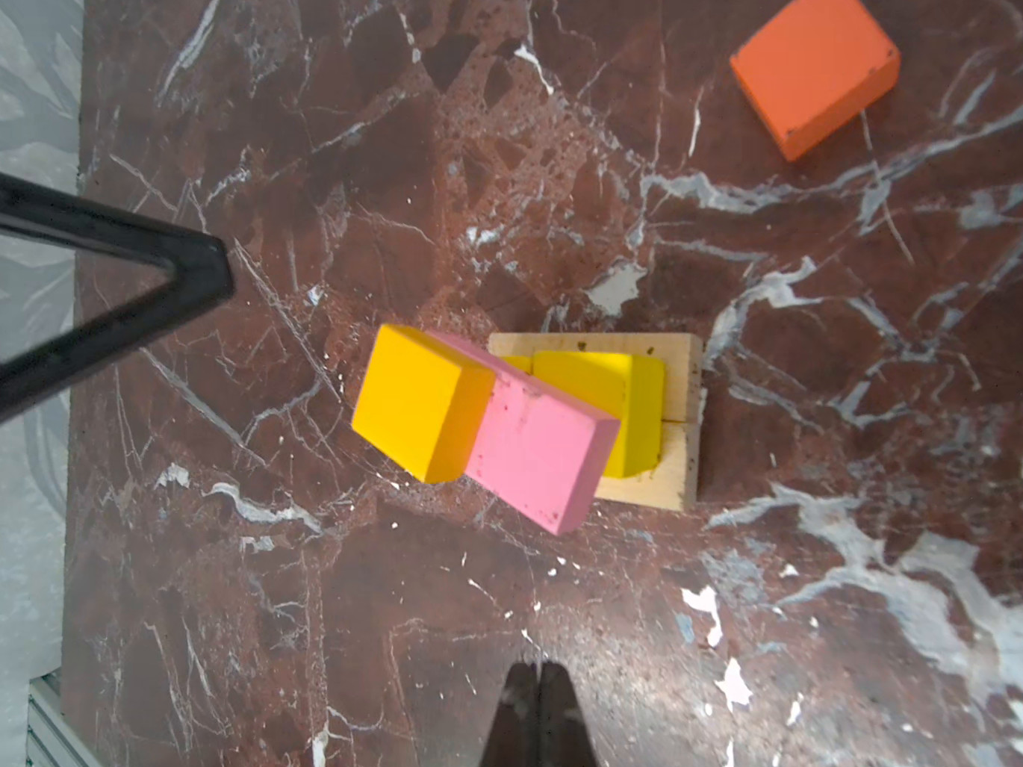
- the orange-yellow cube at <414, 404> measured width: 1.3 inches
- measured depth of the orange-red cube at <813, 63>: 5.3 inches
- estimated depth of the orange-yellow cube at <414, 404>: 4.9 inches
- the skewed pink brick camera distance: 4.8 inches
- Distance (the orange-red cube at <813, 63>, the orange-yellow cube at <414, 404>): 5.3 inches
